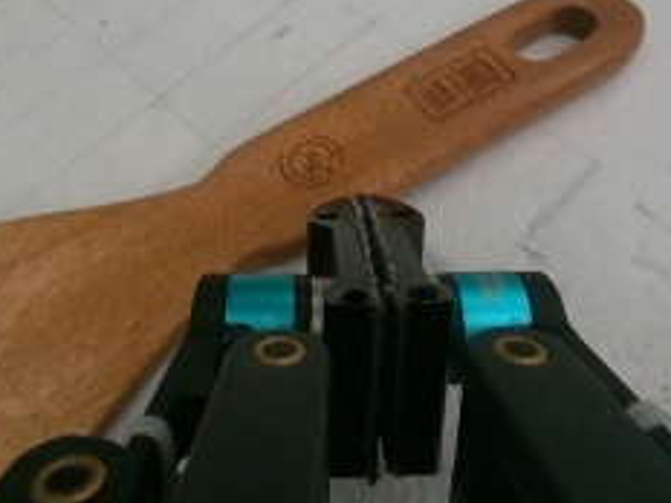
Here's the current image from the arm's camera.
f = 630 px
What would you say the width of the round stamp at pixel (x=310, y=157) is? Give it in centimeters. Roughly 1.0 centimeters
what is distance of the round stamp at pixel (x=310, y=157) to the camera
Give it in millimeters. Roughly 106 millimeters
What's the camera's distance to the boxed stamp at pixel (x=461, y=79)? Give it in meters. Roughly 0.116 meters
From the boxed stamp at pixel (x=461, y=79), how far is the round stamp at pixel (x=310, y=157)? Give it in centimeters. Roughly 3.3 centimeters
